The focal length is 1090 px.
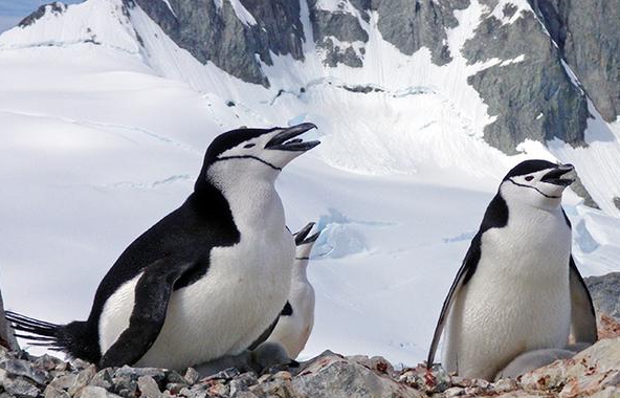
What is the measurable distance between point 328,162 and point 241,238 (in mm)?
56514

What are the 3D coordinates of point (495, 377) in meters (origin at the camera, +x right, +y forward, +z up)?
(0.96, 5.59, -0.92)

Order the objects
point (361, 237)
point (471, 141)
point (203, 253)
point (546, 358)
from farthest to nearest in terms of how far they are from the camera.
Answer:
point (471, 141) → point (361, 237) → point (546, 358) → point (203, 253)

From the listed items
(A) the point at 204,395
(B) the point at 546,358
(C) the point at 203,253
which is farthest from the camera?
(B) the point at 546,358

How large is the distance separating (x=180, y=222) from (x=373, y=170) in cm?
5937

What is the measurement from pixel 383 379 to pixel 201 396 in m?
0.69

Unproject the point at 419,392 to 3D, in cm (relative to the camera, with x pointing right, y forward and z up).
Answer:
(41, 408, -73)

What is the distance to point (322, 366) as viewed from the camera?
375 centimetres

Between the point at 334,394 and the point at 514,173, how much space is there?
2.32 m

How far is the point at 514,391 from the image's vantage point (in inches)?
162

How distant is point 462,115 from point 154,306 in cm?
7691

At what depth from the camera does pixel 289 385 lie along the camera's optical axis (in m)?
3.62

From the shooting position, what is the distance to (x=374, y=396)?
11.8 ft

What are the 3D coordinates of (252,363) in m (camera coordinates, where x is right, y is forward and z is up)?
(-0.22, 4.24, -0.65)

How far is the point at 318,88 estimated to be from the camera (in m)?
79.8

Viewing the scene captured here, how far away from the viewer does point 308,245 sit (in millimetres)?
8764

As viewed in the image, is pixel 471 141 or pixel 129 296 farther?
pixel 471 141

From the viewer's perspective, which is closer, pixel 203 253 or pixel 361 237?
pixel 203 253

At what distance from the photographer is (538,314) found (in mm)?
5475

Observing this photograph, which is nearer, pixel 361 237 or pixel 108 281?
pixel 108 281

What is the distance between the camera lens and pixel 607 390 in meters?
3.55

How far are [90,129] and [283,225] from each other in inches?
1369

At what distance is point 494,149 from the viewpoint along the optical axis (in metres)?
78.0
